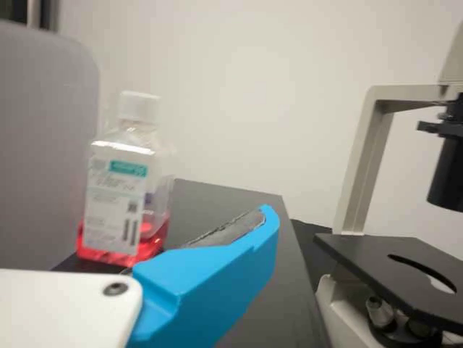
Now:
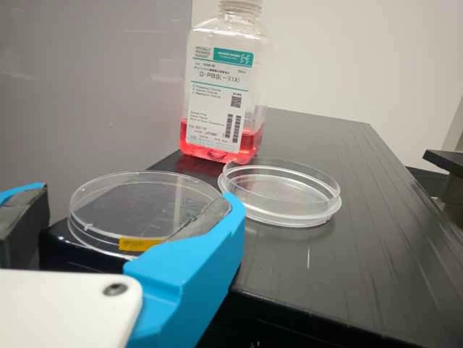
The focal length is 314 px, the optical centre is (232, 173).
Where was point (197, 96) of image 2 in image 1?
[94, 202]
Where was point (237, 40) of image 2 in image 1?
[132, 154]
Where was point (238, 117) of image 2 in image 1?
[135, 222]
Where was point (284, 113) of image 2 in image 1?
[203, 189]
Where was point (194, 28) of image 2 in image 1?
[93, 141]
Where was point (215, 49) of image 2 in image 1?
[111, 161]
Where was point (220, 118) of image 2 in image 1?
[117, 223]
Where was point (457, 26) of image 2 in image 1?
[349, 109]
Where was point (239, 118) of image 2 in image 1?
[136, 223]
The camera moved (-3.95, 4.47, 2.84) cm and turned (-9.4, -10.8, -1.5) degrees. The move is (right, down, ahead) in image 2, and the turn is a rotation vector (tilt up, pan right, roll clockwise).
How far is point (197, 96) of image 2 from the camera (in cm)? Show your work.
Same point in image 1: (94, 202)
Lens distortion: small
Corrected for the turn = (94, 202) rotated by (9.4, 10.8, 1.5) degrees = (160, 147)
Shift in y = 147 − 96 = 51 px
Pixels from centre = 147 − 173 = -26 px
Depth = (focal length × move down − pixels from centre × move ahead) / shift = (314 × 4.47 − (-26) × 2.84) / 51 = (1403.58 − (-73.84)) / 51 = 1477.42 / 51 = 29.0 cm
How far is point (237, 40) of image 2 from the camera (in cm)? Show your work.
Same point in image 1: (132, 154)
Lens distortion: small
Corrected for the turn = (132, 154) rotated by (9.4, 10.8, 1.5) degrees = (194, 101)
Shift in y = 101 − 40 = 61 px
Pixels from centre = 101 − 173 = -72 px
Depth = (focal length × move down − pixels from centre × move ahead) / shift = (314 × 4.47 − (-72) × 2.84) / 61 = (1403.58 − (-204.48)) / 61 = 1608.06 / 61 = 26.4 cm
